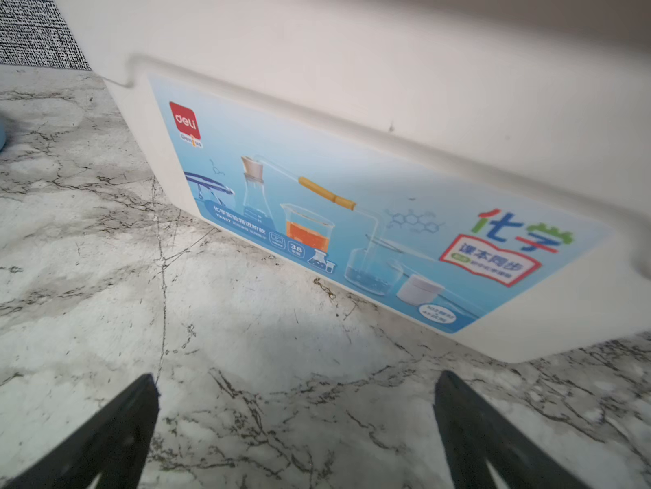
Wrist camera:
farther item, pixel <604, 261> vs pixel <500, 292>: pixel <500, 292>
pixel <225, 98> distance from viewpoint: 0.104 metres
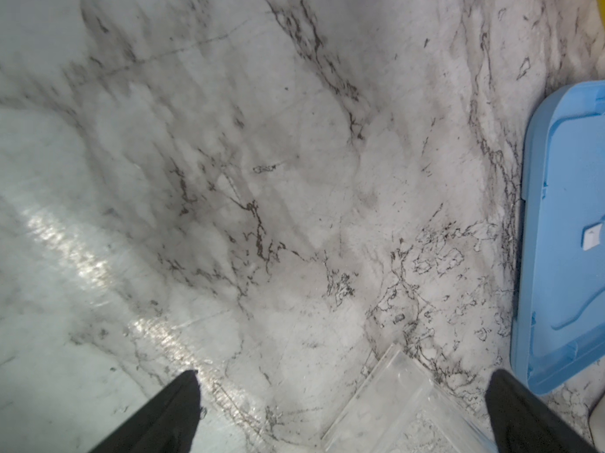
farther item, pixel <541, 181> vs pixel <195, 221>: pixel <541, 181>
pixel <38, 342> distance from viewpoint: 0.134 metres
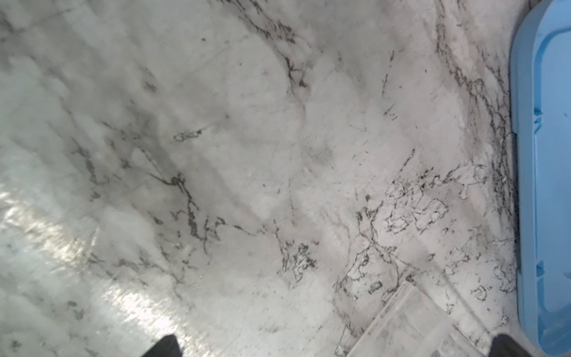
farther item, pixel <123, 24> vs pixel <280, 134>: pixel <280, 134>
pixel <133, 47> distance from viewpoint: 0.131 metres
